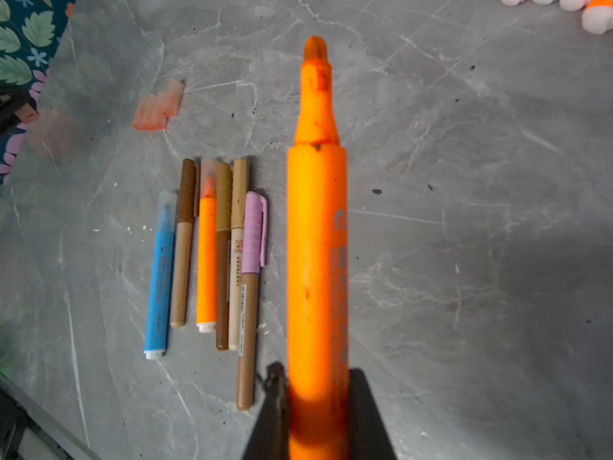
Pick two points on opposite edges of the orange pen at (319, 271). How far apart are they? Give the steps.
True size: about 1.3 cm
Edge pixels: (288, 271), (347, 271)
Size in the image = 347 - 288 = 59 px
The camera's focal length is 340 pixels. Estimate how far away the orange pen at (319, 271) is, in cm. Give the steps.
Distance = focal length * true size / size in the image = 340 * 1.3 / 59 = 7.5 cm
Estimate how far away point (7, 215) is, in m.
0.533
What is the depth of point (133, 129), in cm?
39.4
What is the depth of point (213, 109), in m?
0.324
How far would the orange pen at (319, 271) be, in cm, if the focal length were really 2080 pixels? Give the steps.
Distance = focal length * true size / size in the image = 2080 * 1.3 / 59 = 45.8 cm
